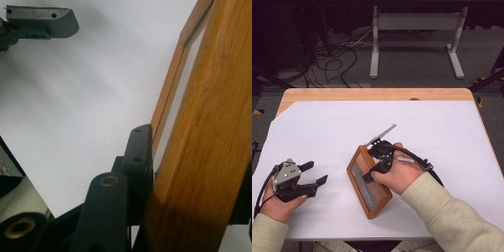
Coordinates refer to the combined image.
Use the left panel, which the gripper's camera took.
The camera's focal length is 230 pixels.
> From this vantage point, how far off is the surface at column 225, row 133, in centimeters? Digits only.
5.9
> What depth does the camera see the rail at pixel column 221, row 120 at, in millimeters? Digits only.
59
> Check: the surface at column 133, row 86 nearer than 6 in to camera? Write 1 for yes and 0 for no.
0
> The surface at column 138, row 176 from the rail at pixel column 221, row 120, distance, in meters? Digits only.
0.033
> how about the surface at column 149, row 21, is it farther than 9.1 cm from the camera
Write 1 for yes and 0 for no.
1
